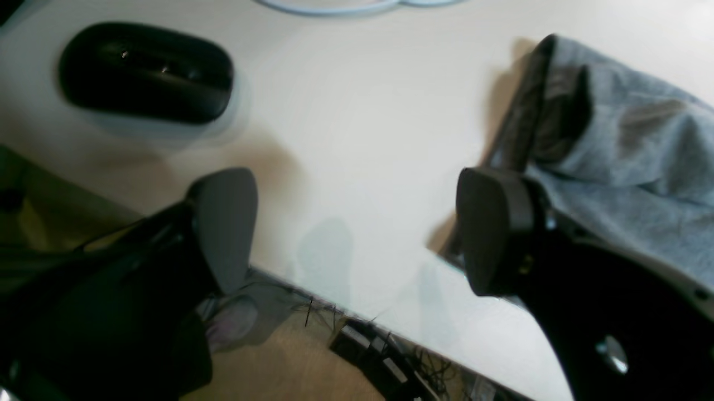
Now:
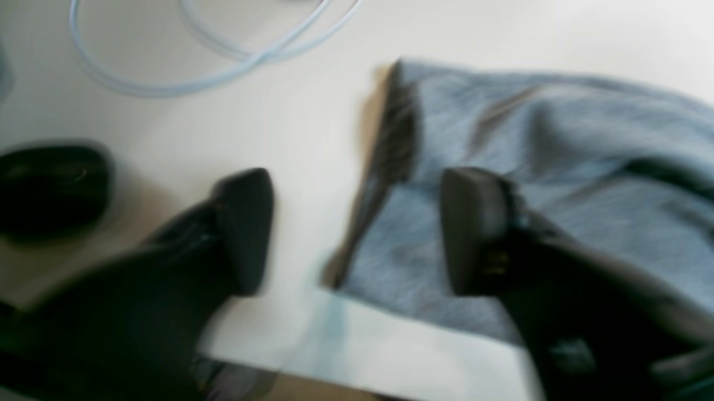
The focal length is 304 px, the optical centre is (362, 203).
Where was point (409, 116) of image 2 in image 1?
[553, 98]
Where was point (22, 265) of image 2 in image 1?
[115, 156]
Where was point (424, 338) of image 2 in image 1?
[521, 323]
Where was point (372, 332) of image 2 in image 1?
[470, 306]
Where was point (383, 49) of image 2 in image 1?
[531, 25]
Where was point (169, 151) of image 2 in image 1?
[290, 76]
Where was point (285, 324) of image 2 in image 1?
[382, 278]
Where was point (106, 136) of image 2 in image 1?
[226, 44]
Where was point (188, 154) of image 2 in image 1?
[309, 83]
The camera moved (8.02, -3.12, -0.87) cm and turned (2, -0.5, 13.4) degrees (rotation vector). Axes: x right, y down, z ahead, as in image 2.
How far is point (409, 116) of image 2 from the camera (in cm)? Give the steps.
In image 1: (553, 98)
Lens distortion: small
With the camera's turn undone = (553, 98) rotated by (-2, 0.5, -13.4) degrees = (526, 68)
Parallax in x = 526 - 409 = 117 px
Pixels from centre = 526 - 362 = 164 px
Depth = (focal length * move right - pixels from centre * move ahead) / parallax = (304 * 8.02 - 164 * (-0.87)) / 117 = (2438.08 - (-142.68)) / 117 = 2580.76 / 117 = 22.1 cm
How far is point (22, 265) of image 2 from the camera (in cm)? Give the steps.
In image 1: (115, 156)
Lens distortion: too large to triangulate
Depth by eye ~ 22.0 cm
